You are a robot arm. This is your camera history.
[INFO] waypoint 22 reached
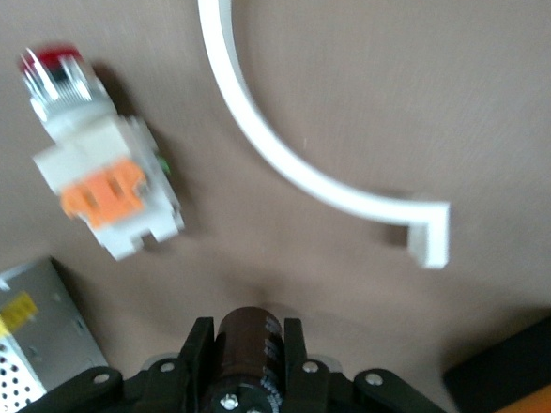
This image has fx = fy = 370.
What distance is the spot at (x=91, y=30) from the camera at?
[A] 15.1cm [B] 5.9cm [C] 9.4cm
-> [A] 15.1cm
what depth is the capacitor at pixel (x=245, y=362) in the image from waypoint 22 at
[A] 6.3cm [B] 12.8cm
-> [B] 12.8cm
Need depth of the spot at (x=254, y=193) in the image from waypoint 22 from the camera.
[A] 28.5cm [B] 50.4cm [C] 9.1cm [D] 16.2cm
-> [D] 16.2cm
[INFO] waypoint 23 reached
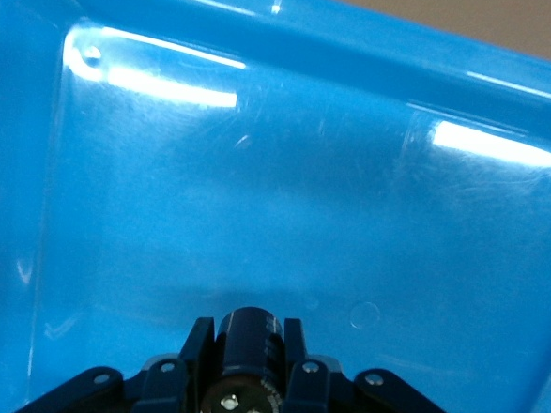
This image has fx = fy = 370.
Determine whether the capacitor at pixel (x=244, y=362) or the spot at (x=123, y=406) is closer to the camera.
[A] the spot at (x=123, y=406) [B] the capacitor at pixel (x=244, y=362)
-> [A] the spot at (x=123, y=406)
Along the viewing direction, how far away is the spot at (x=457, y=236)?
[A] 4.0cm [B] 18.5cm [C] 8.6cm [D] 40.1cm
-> [B] 18.5cm
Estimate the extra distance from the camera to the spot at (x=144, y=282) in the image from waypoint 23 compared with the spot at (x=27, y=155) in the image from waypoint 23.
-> 2.6cm
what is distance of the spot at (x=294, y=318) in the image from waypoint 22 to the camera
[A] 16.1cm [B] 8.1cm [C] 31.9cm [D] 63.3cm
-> [A] 16.1cm
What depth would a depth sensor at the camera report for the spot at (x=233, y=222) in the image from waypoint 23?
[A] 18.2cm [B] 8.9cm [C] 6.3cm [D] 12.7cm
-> [A] 18.2cm
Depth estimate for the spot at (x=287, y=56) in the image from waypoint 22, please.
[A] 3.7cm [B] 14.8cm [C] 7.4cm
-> [B] 14.8cm
